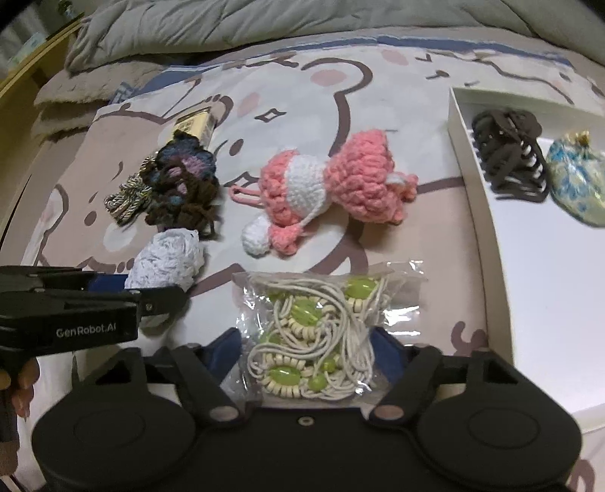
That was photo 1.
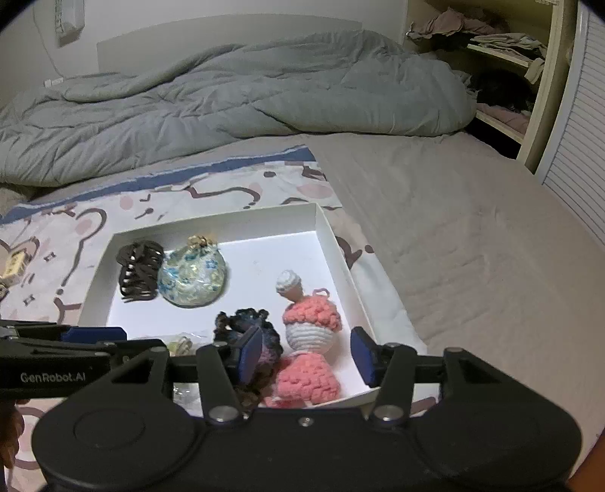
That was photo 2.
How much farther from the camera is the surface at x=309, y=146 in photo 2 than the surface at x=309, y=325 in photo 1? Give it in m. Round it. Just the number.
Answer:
0.53
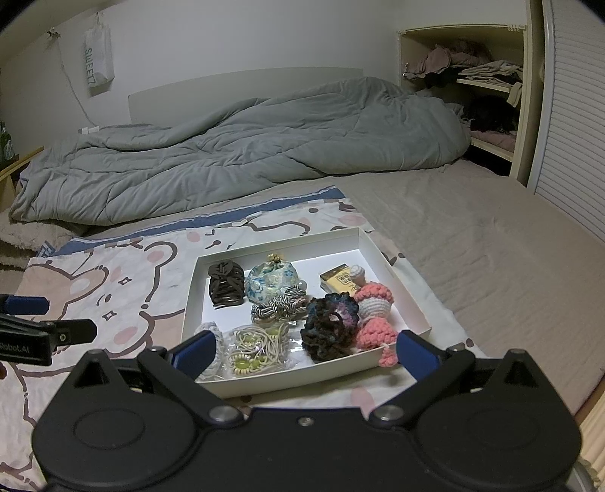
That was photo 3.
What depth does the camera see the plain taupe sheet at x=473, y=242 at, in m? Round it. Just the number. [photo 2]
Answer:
0.43
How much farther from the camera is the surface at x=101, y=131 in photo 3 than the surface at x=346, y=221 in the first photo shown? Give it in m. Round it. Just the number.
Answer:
0.63
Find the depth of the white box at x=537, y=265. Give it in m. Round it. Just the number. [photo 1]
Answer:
0.15
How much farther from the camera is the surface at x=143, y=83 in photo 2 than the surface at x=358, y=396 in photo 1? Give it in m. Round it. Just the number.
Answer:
0.59
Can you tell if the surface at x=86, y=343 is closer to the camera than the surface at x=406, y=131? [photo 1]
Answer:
yes
